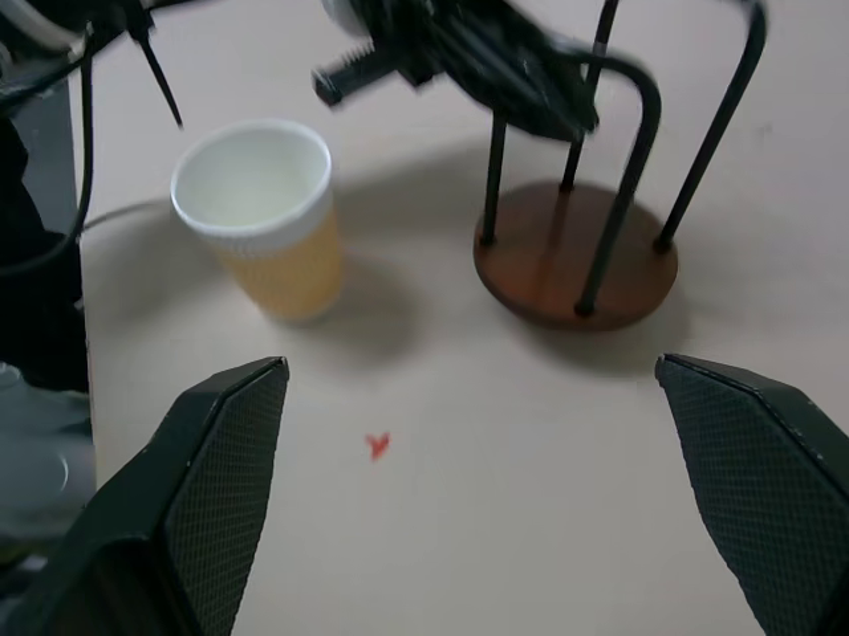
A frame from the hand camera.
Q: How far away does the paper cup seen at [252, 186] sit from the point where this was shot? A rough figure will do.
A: It's 27cm away.
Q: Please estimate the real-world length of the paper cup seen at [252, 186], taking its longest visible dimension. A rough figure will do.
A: Around 9cm, longest side.
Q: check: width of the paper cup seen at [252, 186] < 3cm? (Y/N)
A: N
